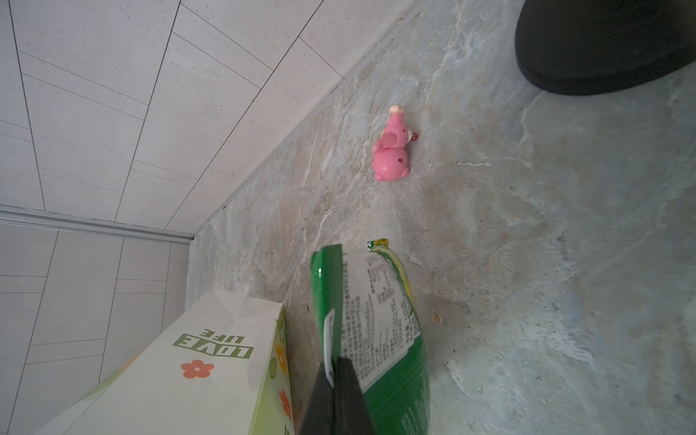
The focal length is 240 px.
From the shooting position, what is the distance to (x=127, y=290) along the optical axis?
70.9 centimetres

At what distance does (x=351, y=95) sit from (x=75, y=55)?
0.35m

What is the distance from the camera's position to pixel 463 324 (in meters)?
0.19

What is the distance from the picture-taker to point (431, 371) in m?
0.21

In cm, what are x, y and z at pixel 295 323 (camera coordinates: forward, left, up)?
(34.9, 5.7, -12.0)

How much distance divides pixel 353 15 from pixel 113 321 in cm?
87.6

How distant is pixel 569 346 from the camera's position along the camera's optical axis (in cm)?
15.0

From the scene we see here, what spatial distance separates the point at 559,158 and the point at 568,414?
151 mm

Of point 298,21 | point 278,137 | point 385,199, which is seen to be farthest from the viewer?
point 278,137

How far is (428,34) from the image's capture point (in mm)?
259

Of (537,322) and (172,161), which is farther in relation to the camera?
(172,161)

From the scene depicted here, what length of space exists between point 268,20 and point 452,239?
12.61 inches

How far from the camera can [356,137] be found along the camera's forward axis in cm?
31.5

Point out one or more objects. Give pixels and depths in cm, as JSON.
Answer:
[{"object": "paper bag", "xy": [211, 379], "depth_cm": 21.2}]

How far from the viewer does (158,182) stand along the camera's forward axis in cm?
56.5

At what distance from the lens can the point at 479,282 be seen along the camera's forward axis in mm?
190

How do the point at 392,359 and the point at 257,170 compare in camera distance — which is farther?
the point at 257,170

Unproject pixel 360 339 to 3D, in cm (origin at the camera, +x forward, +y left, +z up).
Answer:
(10.1, -1.0, -4.1)
